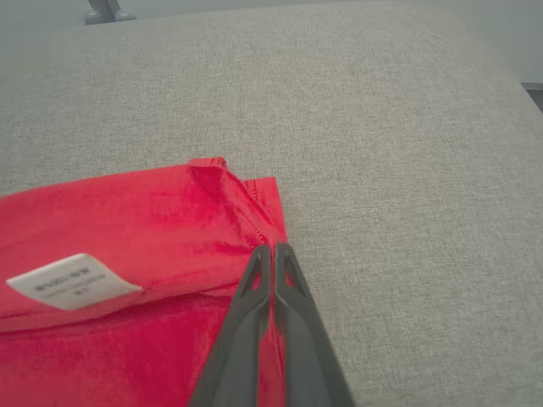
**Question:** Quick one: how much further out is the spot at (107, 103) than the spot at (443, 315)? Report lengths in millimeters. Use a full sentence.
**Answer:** Relative to the camera, the spot at (107, 103) is deeper than the spot at (443, 315) by 69 millimetres.

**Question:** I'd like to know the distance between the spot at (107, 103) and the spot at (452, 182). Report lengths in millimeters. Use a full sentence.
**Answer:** Measured point to point, the spot at (107, 103) and the spot at (452, 182) are 246 millimetres apart.

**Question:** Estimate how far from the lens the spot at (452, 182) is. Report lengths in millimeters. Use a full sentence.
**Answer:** Looking through the camera, the spot at (452, 182) is about 179 millimetres away.

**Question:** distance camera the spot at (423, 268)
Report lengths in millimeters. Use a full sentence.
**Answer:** The spot at (423, 268) sits 150 millimetres from the camera.

